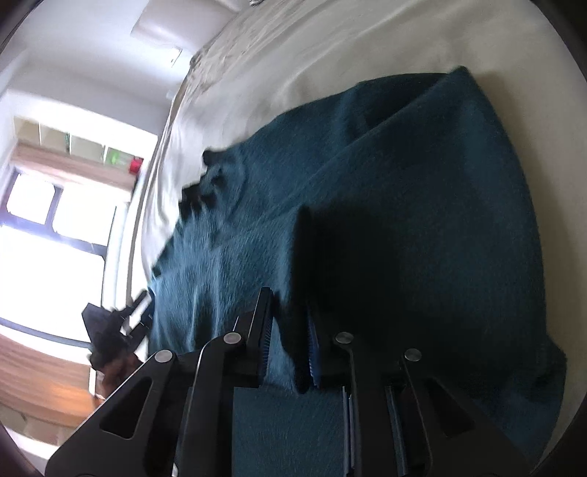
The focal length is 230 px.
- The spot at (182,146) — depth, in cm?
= 39.6
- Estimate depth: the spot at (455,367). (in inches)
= 2.7
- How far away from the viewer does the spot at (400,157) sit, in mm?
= 107
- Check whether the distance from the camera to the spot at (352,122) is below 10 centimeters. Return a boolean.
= False
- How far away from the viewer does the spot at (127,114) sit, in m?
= 1.511
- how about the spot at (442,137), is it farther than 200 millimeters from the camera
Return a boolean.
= False
